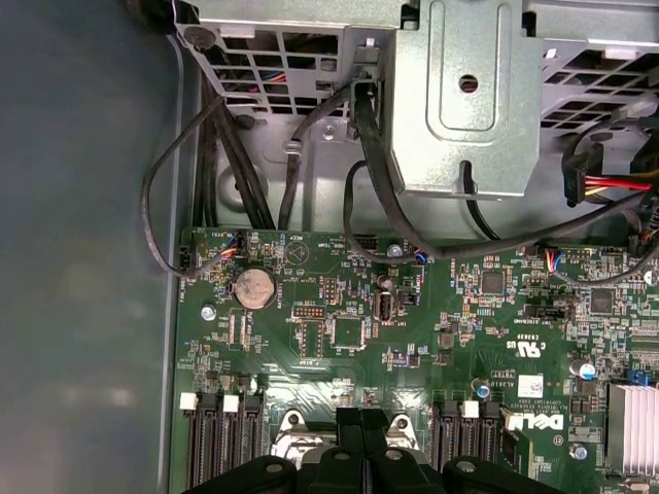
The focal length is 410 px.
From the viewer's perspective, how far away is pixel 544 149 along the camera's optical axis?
0.749 feet

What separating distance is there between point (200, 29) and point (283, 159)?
9.8cm

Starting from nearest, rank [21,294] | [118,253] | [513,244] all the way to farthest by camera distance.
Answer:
1. [21,294]
2. [118,253]
3. [513,244]

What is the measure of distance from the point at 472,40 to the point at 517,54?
15 millimetres

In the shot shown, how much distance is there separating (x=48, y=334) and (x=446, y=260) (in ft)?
0.564

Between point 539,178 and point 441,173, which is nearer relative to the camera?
point 441,173

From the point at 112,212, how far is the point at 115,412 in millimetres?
77

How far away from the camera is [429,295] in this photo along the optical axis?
0.693ft

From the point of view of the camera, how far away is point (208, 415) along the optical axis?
0.645 feet

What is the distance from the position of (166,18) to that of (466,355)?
0.209 metres

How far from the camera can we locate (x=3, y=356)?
0.328ft

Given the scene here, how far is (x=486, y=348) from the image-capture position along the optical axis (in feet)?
0.692

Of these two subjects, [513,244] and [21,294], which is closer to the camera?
[21,294]

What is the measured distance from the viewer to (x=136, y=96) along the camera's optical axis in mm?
162

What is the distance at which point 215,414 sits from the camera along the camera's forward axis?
0.198m

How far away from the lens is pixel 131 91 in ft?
0.515

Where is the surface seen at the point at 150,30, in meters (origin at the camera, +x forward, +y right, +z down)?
(0.163, -0.072, -0.090)

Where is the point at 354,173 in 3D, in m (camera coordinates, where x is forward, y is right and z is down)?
(0.224, 0.014, -0.044)

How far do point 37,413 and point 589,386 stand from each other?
236 mm

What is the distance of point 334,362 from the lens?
0.210 metres

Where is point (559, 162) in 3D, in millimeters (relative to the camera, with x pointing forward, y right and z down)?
(227, 129, -51)

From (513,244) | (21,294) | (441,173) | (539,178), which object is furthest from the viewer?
(539,178)
